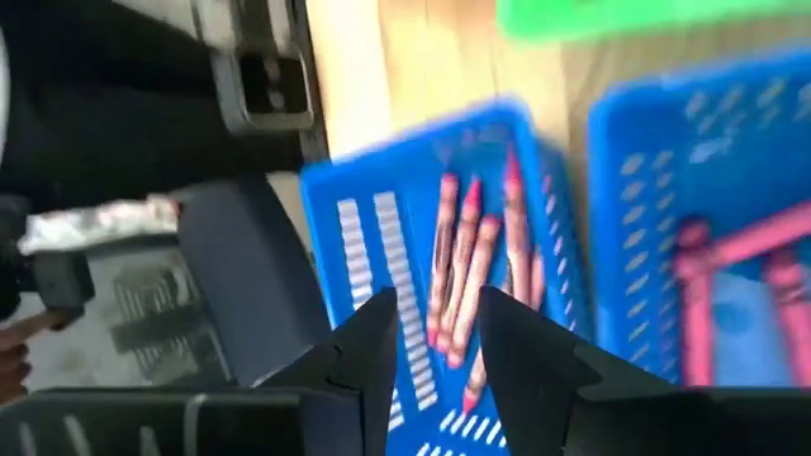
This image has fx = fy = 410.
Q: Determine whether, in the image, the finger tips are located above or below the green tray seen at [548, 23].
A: below
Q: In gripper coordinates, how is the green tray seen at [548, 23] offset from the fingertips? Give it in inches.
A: 1 right; 3 up; 1 forward
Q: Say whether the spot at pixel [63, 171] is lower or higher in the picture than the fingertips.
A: higher
